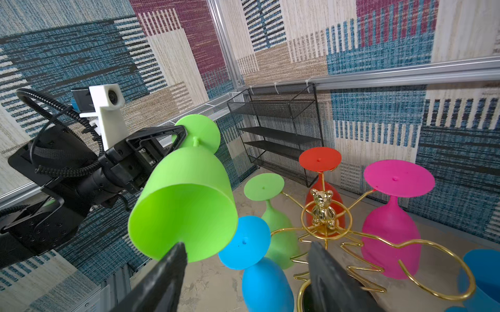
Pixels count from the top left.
Q: What's the along-axis gap between the gripper tips and the tiny gold bear at (322, 209)? Give it in cm. No need to be exact. Number only.
A: 12
Q: Determine whether the tiny gold bear at (322, 209) is positioned to the right of the gripper in the frame. Answer yes or no.
A: Yes
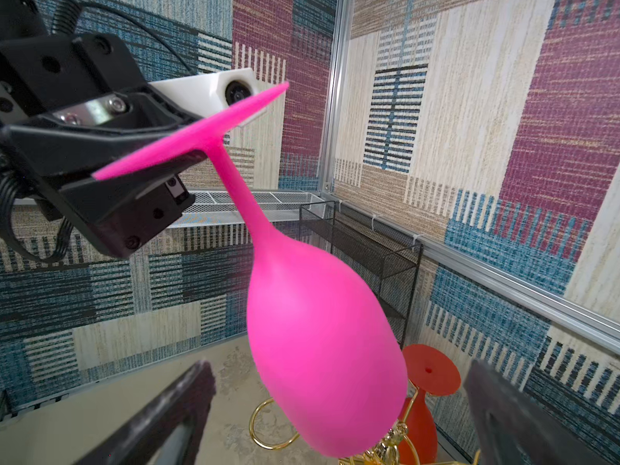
Q: What's the along-axis gap between the gripper tips and the bowl at (321, 363)? Give it in cm. No need to be exact. Number only.
A: 2
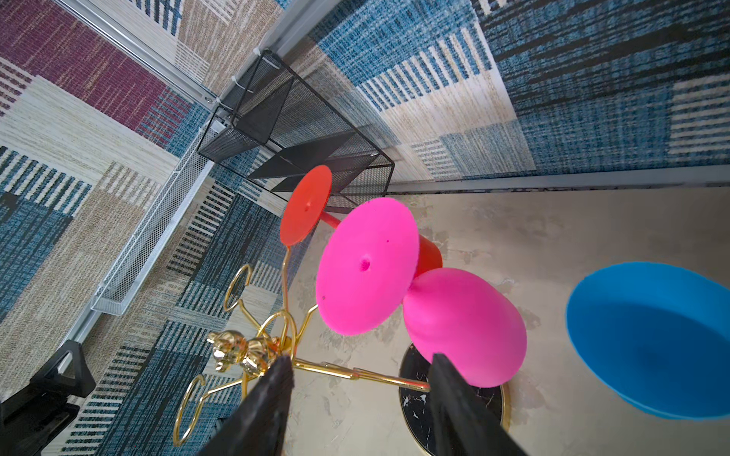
Q: What's the along-axis gap between the gripper tips and the pink bowl at (462, 328)? Give it in cm. No need to be exact. Number only.
A: 6
